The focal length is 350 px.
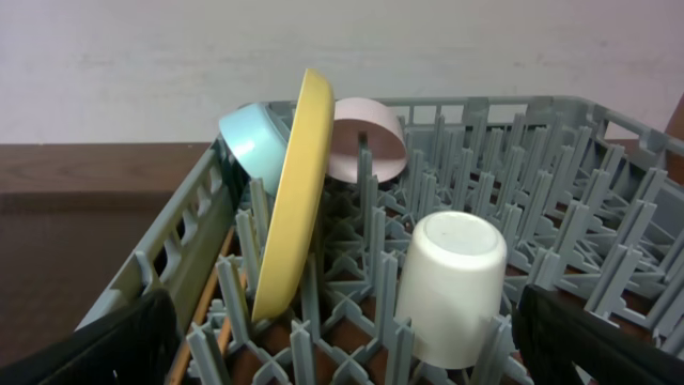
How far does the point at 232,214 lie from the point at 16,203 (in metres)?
0.308

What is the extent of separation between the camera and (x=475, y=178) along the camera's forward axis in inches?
19.16

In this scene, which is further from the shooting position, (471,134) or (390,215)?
(471,134)

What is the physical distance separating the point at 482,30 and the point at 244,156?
0.418 meters

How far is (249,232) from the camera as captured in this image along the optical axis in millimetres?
275

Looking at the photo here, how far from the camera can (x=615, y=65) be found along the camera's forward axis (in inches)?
21.63

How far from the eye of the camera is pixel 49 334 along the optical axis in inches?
11.10

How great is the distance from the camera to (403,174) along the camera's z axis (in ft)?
1.451

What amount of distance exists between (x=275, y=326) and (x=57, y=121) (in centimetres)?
59.7

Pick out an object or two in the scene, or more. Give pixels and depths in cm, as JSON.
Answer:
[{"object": "rack", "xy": [172, 268], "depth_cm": 25.7}]

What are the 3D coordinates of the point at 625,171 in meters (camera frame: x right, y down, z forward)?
(0.344, -0.023, 0.411)

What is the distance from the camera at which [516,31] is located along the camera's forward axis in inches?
20.68

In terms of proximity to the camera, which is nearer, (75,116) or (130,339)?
(130,339)

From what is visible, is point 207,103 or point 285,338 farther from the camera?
point 207,103

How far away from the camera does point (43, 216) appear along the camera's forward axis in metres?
0.428

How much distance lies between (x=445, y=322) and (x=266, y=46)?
479mm

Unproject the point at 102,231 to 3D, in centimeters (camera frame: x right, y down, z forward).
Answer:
(-27.3, 4.7, 39.7)

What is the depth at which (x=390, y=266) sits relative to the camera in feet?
0.746
